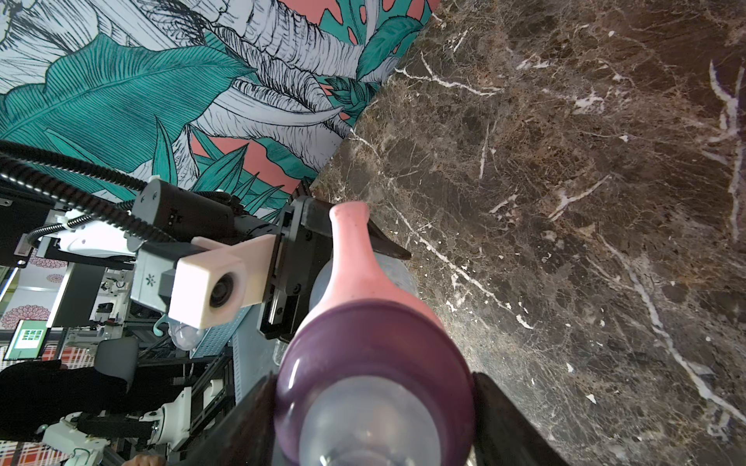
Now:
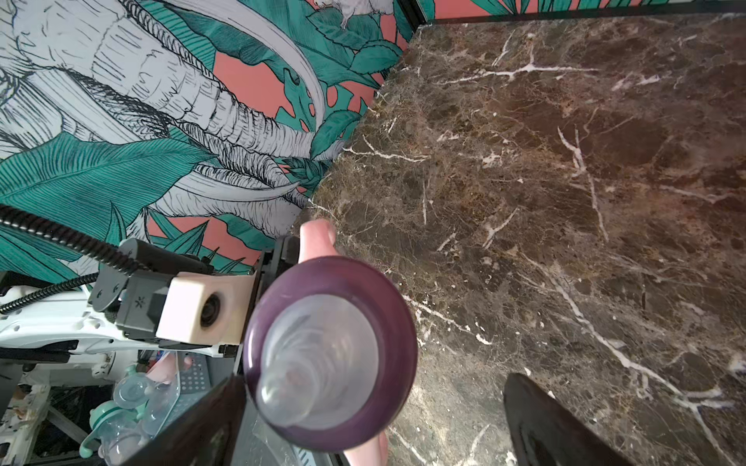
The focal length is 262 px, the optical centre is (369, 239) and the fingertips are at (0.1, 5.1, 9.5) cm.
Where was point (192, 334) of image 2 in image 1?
[201, 320]
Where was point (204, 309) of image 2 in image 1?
[214, 292]
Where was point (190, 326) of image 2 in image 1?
[200, 313]
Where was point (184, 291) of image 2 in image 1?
[191, 276]
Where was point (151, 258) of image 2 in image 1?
[177, 202]
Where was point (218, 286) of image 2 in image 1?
[228, 268]
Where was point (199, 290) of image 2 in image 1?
[206, 277]
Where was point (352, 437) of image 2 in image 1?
out of view
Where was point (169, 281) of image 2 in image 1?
[176, 262]
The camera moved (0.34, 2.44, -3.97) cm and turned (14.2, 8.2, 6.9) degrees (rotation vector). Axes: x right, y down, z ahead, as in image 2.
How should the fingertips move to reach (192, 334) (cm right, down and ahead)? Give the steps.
Same point in image 1: (201, 320)
Lens distortion: small
Without the rotation = (201, 320) rotated by (-14.2, -8.2, -6.9) degrees = (131, 444)
Parallax in y = 444 - 334 = 110 px
Pixels from centre = 444 - 239 = 205 px
Depth = (focal length × move down - pixels from centre × move ahead) / parallax = (262 × 2.44 - 205 × (-3.97)) / 110 = (639.28 - (-813.85)) / 110 = 1453.13 / 110 = 13.2 cm
Right of the camera ≈ -9.0 cm
Down from the camera ≈ 4.5 cm
Offset = (right, down, depth) - fingertips = (-9.0, 4.5, 13.2) - (0.1, 5.1, 9.5) = (-9.1, -0.6, 3.7) cm
If I closed now, would that point be between the fingertips? no
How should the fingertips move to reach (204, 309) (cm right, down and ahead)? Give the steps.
Same point in image 1: (214, 292)
Lens distortion: small
Without the rotation = (214, 292) rotated by (-14.2, -8.2, -6.9) degrees = (152, 401)
Parallax in y = 401 - 309 = 92 px
Pixels from centre = 401 - 239 = 162 px
Depth = (focal length × move down - pixels from centre × move ahead) / parallax = (262 × 2.44 - 162 × (-3.97)) / 92 = (639.28 - (-643.14)) / 92 = 1282.42 / 92 = 13.9 cm
Right of the camera ≈ -8.8 cm
Down from the camera ≈ 3.5 cm
Offset = (right, down, depth) - fingertips = (-8.8, 3.5, 13.9) - (0.1, 5.1, 9.5) = (-8.9, -1.6, 4.4) cm
If I closed now, would that point be between the fingertips? no
